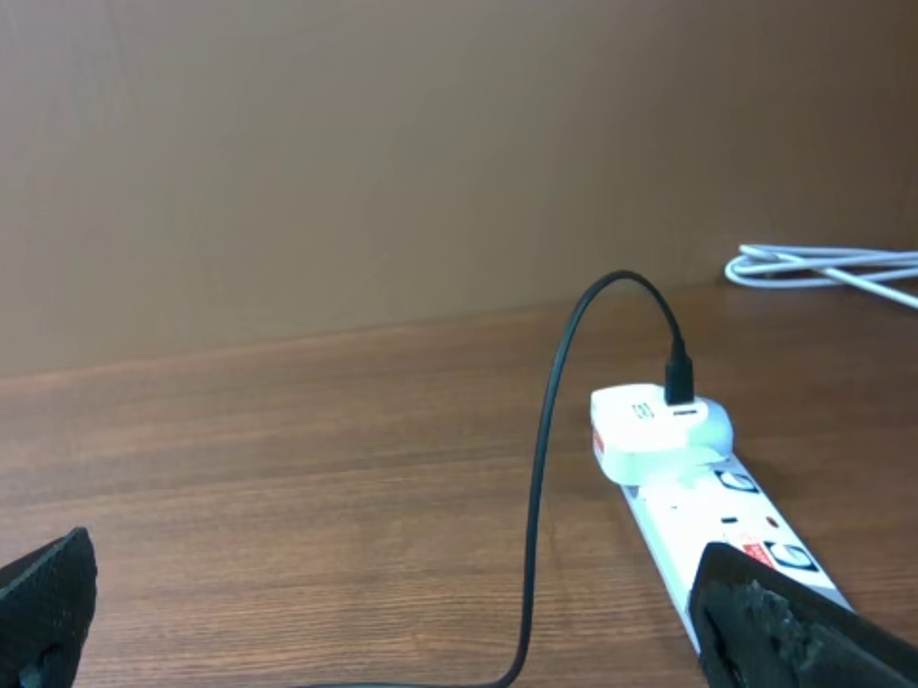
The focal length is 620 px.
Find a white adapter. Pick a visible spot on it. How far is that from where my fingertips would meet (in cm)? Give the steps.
Where the fingertips would meet: at (394, 569), depth: about 9.5 cm
White adapter: at (662, 446), depth: about 32.2 cm
Forward = object depth - fingertip depth = 32.2 - 9.5 = 22.7 cm
Right of the fingertips: about 13.9 cm
Down from the fingertips: about 1.9 cm
Distance = sqrt(forward^2 + right^2 + down^2) = sqrt(22.7^2 + 13.9^2 + 1.9^2) = 26.7 cm
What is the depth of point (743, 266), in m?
0.596
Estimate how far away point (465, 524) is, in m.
0.363
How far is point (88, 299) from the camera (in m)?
0.623
